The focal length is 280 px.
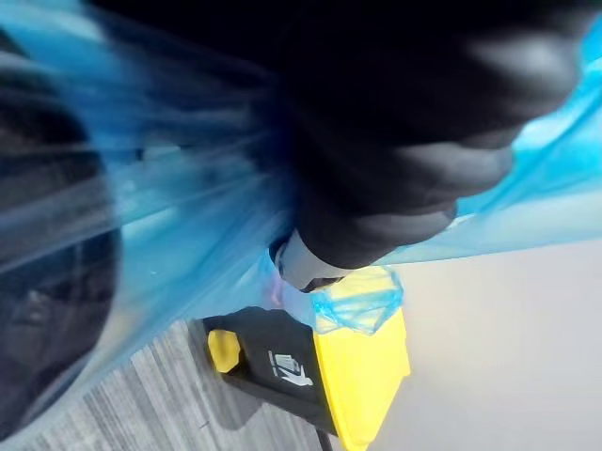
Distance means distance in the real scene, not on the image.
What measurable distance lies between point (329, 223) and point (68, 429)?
2.319ft

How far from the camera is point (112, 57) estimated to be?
5.4 centimetres

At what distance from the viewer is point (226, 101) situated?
6.7 cm

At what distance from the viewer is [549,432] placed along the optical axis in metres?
0.694

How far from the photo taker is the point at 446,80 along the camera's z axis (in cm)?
4.3

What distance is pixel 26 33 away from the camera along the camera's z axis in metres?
0.046

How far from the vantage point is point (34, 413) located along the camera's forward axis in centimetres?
13.4

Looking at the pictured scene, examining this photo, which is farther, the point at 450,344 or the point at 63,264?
the point at 450,344

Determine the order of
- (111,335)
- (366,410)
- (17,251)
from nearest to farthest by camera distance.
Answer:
(17,251) → (111,335) → (366,410)

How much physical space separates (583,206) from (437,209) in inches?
5.44

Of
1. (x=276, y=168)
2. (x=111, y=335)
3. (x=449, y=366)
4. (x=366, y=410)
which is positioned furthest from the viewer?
(x=449, y=366)

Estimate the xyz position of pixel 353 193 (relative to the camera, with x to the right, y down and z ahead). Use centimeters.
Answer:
(1.1, -1.0, 6.9)

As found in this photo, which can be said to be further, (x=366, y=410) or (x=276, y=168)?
(x=366, y=410)

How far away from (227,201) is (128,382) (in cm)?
68.3

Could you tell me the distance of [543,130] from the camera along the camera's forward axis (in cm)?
12.1

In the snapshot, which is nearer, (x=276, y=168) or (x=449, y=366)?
(x=276, y=168)

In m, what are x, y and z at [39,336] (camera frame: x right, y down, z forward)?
(-0.106, 0.040, 0.113)

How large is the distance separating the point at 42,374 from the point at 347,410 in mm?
564

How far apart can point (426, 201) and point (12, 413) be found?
0.639 feet

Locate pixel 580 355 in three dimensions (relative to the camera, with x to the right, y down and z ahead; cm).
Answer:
(57.8, 25.4, 59.7)

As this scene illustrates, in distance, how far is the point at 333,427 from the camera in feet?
1.923

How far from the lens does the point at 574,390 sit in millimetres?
629

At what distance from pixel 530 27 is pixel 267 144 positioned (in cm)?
5.9
